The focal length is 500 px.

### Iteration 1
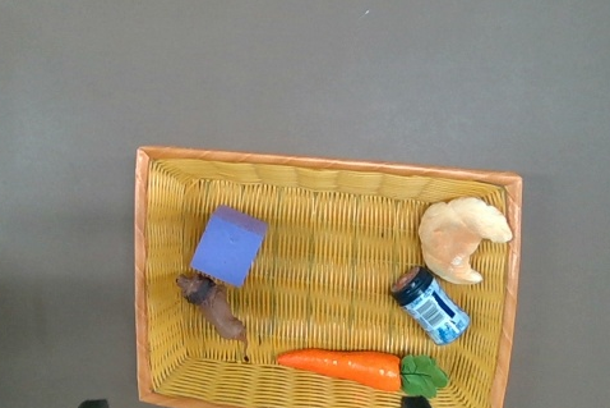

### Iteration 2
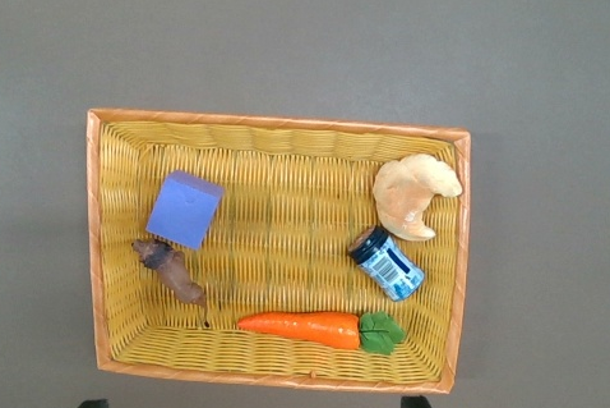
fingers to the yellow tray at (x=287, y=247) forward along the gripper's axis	41.6cm
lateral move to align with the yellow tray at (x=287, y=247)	right by 1.2cm
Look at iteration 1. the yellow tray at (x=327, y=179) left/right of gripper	right
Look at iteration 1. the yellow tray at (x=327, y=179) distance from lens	52.2cm
